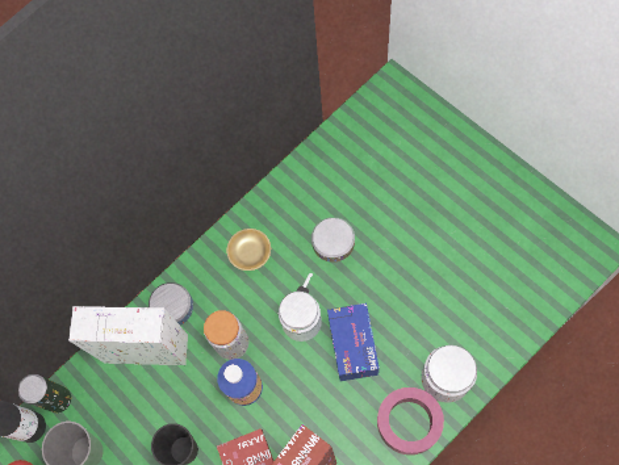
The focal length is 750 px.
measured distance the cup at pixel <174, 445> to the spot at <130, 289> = 78 cm
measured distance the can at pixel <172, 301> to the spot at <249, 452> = 33 cm
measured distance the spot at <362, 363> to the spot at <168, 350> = 35 cm
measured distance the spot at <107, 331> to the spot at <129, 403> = 22 cm
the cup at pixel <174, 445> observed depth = 137 cm
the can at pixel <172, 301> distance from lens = 145 cm
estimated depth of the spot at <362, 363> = 135 cm
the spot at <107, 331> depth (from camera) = 126 cm
